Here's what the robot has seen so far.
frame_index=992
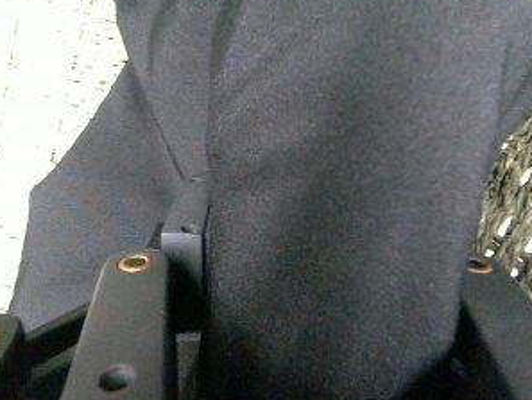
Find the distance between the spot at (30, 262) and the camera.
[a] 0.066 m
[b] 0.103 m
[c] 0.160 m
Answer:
[c] 0.160 m
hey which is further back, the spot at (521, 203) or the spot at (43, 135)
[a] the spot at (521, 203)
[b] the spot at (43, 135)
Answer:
[b] the spot at (43, 135)
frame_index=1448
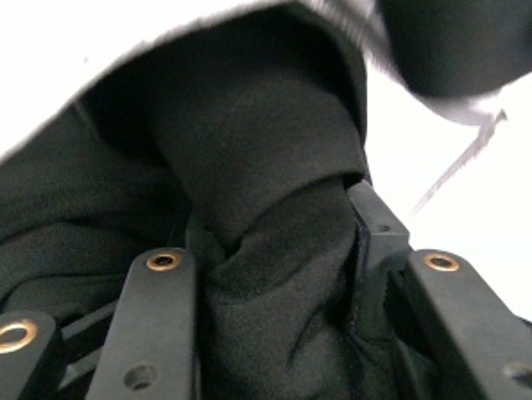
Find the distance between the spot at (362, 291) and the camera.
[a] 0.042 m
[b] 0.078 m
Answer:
[b] 0.078 m
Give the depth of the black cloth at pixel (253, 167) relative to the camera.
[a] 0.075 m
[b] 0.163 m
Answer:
[a] 0.075 m
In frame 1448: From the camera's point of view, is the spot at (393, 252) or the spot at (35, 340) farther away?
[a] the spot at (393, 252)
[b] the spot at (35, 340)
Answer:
[a] the spot at (393, 252)
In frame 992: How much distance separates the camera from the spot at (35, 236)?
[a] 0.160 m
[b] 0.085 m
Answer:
[a] 0.160 m
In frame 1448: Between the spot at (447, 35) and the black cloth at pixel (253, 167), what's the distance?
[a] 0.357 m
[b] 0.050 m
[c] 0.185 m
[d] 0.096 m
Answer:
[b] 0.050 m
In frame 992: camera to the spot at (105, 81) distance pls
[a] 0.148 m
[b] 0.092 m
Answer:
[a] 0.148 m
